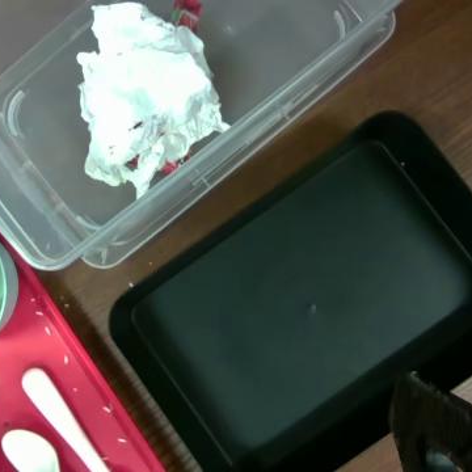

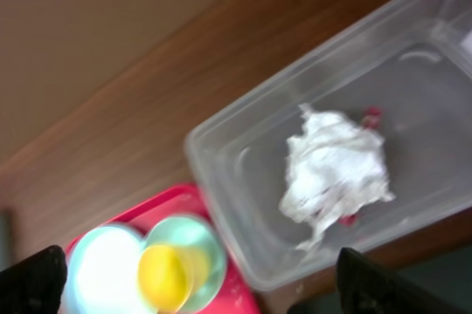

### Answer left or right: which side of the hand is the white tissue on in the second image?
Right

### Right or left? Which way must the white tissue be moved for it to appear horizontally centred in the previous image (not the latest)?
Right

